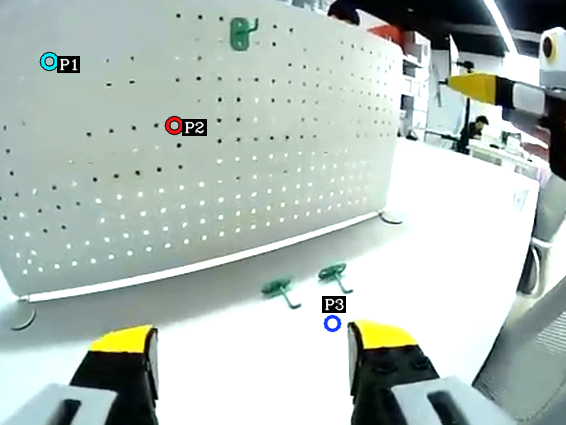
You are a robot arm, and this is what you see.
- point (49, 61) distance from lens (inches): 6.5
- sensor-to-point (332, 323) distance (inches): 11.8
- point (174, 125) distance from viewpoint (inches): 11.0
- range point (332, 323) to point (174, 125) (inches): 11.5
